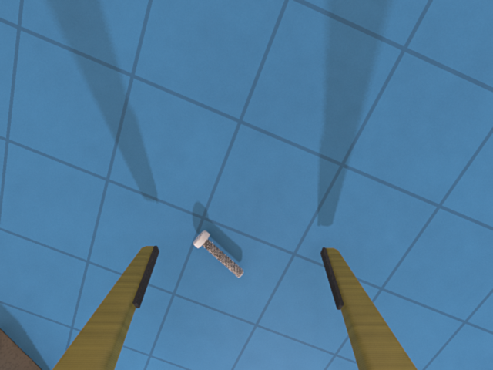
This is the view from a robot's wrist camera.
Prompt: would 0.91 inches of forward travel leave the gripper short of the spot at pixel <72, 117>
A: Yes
B: No
Response: A

Prompt: Find the left/right offset of the spot at pixel <473, 205> relative to the tips of the gripper.
A: 4.7 inches right
B: 4.7 inches left
Response: A

Prompt: Which way to the bolt from the tool tip, left or right?
A: left
B: right
Response: A

